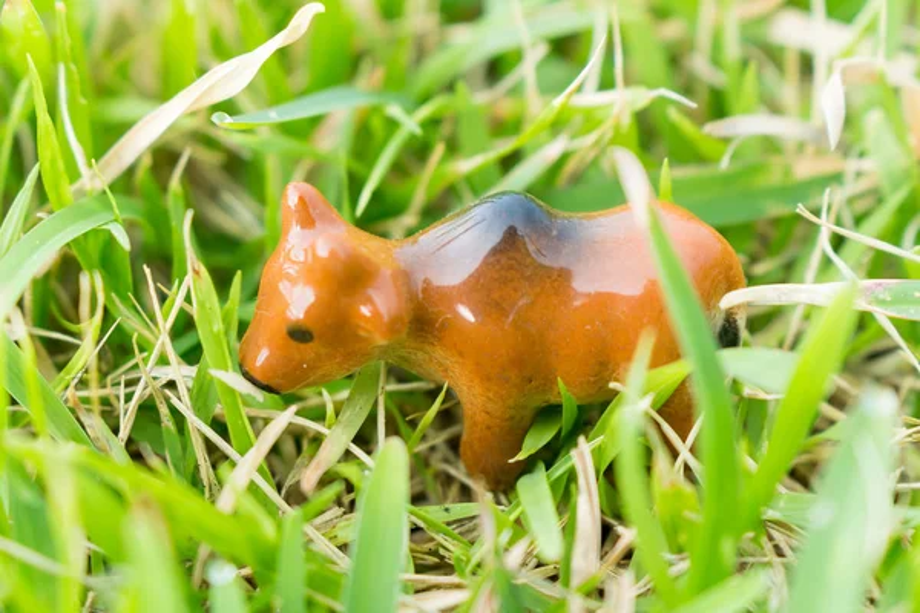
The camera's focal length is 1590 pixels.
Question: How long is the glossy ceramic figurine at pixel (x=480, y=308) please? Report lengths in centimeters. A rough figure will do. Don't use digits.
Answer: four centimetres

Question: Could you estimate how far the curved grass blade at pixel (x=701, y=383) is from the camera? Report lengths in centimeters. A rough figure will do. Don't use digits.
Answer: twelve centimetres

